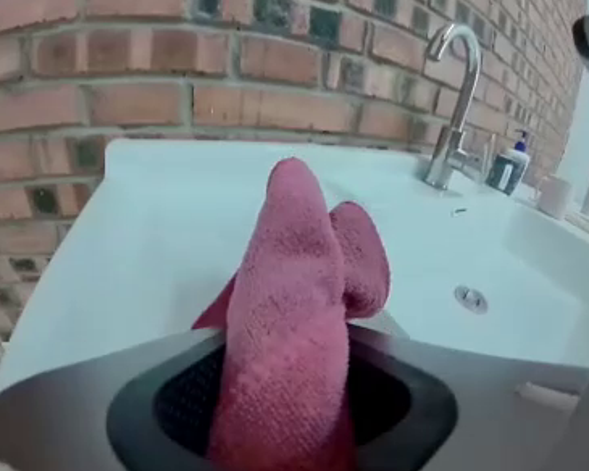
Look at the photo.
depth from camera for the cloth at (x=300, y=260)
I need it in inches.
about 3.6 in
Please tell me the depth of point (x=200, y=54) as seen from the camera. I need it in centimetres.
about 21.8 cm
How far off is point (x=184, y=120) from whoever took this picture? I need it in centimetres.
about 25.4 cm
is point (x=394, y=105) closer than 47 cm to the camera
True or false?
true
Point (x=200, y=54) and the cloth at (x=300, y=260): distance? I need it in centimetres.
about 27.0 cm
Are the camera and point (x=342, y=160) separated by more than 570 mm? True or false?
false
